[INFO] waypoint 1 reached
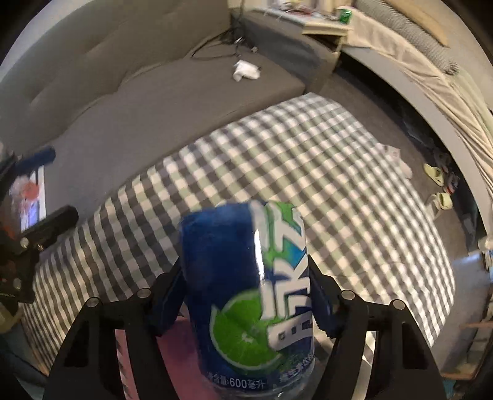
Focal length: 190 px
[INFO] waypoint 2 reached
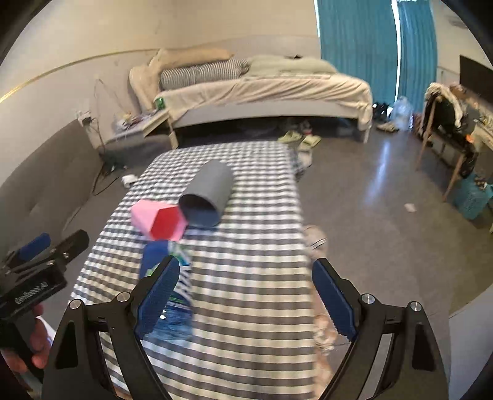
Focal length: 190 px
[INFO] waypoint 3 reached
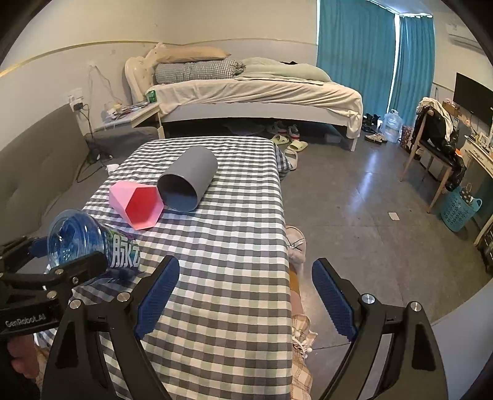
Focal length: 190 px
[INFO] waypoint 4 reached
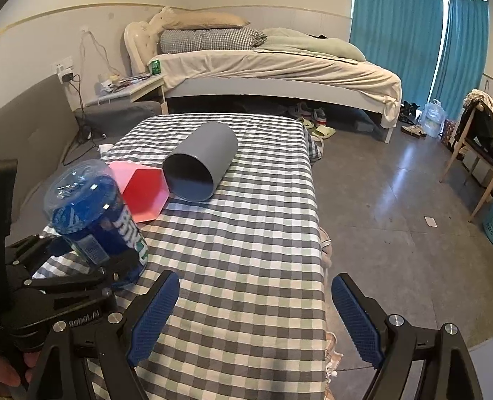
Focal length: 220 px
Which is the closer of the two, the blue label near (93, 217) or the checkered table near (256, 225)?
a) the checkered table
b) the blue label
b) the blue label
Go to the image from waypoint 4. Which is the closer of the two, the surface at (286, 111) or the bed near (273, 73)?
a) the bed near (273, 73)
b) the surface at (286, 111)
a) the bed near (273, 73)
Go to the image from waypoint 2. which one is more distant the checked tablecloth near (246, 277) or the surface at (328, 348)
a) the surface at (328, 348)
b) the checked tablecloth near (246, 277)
a) the surface at (328, 348)
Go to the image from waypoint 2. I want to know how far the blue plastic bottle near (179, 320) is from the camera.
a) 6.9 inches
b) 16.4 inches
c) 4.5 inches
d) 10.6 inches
a) 6.9 inches
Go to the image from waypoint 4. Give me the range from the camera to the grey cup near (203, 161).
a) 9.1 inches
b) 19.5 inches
a) 9.1 inches
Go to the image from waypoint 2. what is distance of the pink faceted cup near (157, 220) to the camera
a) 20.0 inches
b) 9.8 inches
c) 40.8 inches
b) 9.8 inches
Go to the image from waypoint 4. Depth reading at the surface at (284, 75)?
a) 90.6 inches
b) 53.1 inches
b) 53.1 inches
